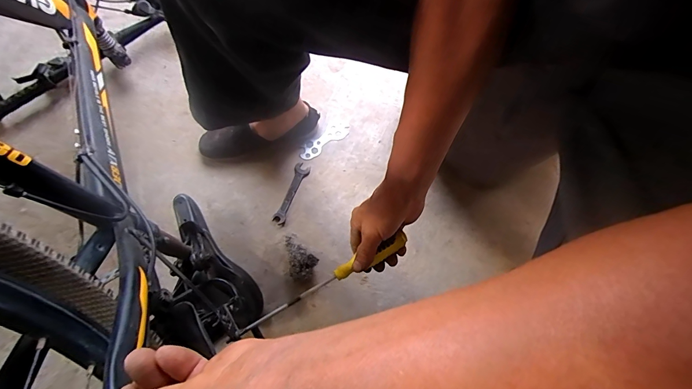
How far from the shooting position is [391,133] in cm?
72.7

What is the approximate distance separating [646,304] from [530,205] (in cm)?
62.9

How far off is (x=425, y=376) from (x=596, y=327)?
0.05 m

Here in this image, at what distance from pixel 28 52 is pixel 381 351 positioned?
115.6cm

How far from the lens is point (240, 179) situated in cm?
69.3

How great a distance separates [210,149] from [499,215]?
1.937ft

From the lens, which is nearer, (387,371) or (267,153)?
(387,371)

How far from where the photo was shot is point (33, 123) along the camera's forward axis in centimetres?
73.9

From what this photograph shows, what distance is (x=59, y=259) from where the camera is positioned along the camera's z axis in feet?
0.84

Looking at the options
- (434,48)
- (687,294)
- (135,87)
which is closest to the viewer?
(687,294)

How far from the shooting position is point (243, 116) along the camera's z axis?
518mm

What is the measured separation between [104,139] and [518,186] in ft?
2.33

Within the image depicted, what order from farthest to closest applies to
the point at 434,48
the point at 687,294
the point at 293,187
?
the point at 293,187 > the point at 434,48 > the point at 687,294

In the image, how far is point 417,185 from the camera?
0.39 m

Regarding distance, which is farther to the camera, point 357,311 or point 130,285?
point 357,311

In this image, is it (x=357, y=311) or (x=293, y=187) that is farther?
(x=293, y=187)

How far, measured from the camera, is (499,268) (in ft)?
1.96

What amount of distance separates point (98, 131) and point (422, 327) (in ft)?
1.67

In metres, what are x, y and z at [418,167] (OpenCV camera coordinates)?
(0.081, -0.031, 0.374)

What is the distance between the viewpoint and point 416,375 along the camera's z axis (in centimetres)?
9.8

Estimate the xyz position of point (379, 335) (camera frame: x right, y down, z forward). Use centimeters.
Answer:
(1.2, 4.9, 11.5)

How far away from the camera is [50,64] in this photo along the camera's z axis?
74.1 cm

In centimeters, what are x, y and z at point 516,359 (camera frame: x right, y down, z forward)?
(4.7, 4.5, 9.2)
